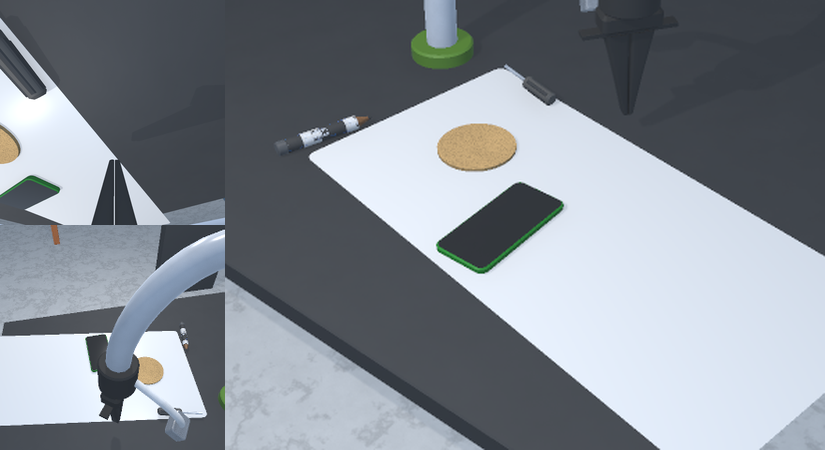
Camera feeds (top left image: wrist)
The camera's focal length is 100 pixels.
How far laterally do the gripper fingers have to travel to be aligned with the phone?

Left: 17.7 centimetres.

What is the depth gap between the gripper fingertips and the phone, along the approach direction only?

Approx. 1.8 centimetres.

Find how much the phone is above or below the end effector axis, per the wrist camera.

Down: 13.3 centimetres.

